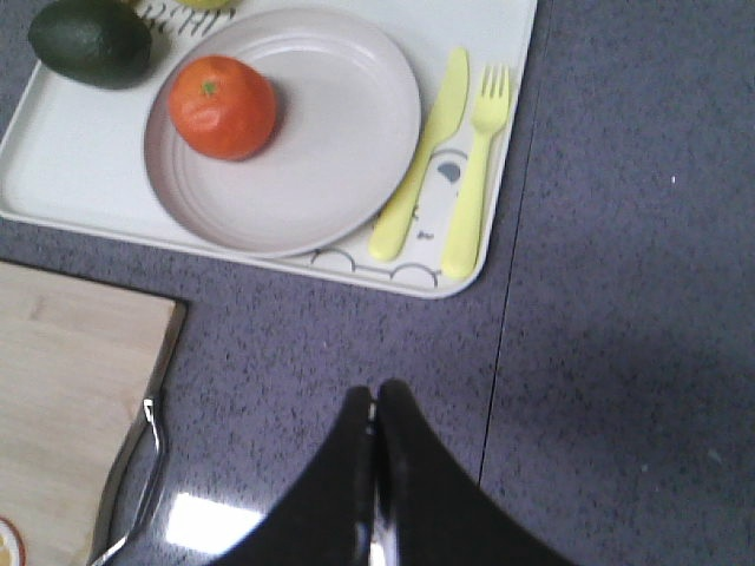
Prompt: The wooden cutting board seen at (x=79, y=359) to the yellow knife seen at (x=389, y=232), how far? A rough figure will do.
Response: Roughly 9 inches.

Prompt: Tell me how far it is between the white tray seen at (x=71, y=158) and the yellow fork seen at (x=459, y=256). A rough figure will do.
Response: Straight line: 12 inches.

